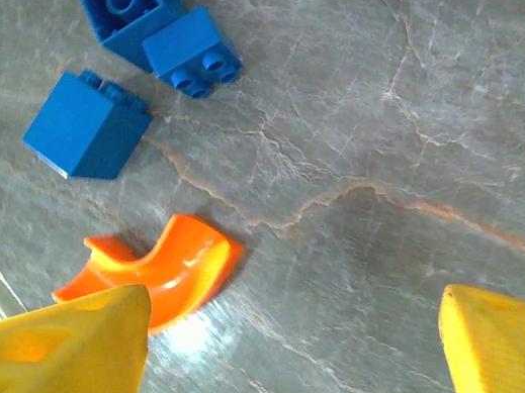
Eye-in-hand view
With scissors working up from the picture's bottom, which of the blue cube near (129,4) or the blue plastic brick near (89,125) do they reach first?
the blue plastic brick
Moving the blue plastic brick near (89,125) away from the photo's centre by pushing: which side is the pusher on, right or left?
right
